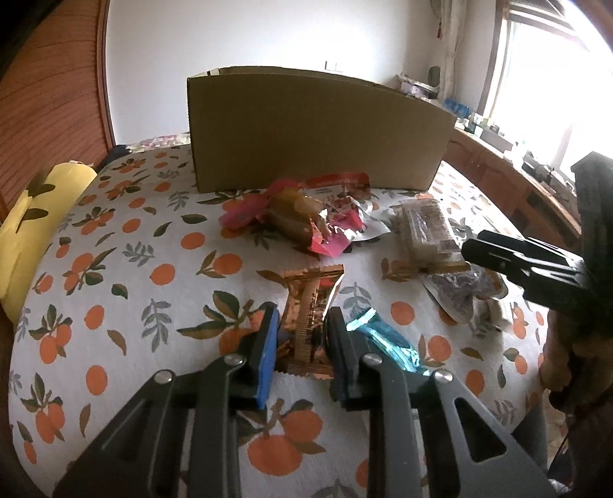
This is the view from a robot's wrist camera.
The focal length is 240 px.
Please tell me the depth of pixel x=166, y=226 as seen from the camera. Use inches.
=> 7 inches
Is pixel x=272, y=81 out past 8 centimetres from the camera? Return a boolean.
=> True
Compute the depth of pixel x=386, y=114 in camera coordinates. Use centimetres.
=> 20 centimetres
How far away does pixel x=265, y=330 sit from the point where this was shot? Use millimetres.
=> 97 millimetres
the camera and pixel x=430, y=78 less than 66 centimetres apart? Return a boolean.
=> False
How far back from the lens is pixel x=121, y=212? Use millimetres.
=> 194 millimetres
